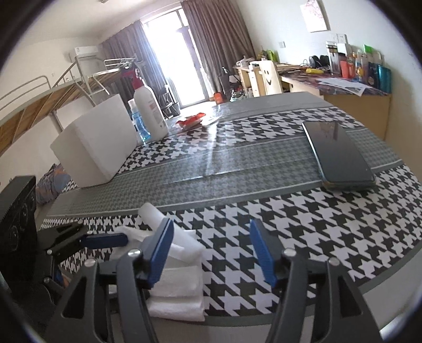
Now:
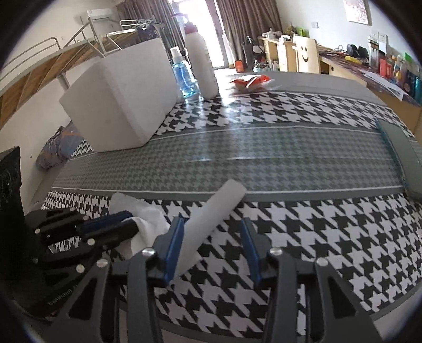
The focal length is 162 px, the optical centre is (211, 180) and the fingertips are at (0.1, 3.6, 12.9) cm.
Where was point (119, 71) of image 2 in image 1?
[87, 129]
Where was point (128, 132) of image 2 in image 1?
[98, 172]
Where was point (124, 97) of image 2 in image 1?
[92, 148]
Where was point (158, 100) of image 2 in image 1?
[118, 147]
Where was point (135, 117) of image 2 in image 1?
[101, 161]
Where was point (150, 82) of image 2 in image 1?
[111, 134]
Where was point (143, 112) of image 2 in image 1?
[106, 158]
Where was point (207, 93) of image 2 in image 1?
[155, 136]
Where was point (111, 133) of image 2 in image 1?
[87, 173]
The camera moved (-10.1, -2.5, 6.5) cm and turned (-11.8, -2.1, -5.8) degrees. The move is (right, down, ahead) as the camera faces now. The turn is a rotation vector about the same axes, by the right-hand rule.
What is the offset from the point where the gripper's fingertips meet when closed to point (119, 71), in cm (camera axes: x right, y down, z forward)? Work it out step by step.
In image 1: (87, 129)
Lens distortion: too large to triangulate
Depth by eye ≈ 16.1 cm
Right of the camera ≈ -12.9 cm
Down from the camera ≈ -15.2 cm
From the fingertips = (right, down, depth) - fingertips = (-12.9, -15.2, 16.1) - (0.1, 3.6, 12.9) = (-13.0, -18.8, 3.2) cm
Between the fingers? no
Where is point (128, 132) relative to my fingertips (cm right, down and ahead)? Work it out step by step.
In image 1: (98, 172)
Lens distortion: too large to triangulate
Depth by eye ≈ 22.3 cm
Right of the camera ≈ -12.9 cm
Down from the camera ≈ -7.5 cm
From the fingertips = (right, down, depth) - fingertips = (-12.9, -7.5, 22.3) - (0.1, 3.6, 12.9) = (-13.0, -11.1, 9.4) cm
Between the fingers? no
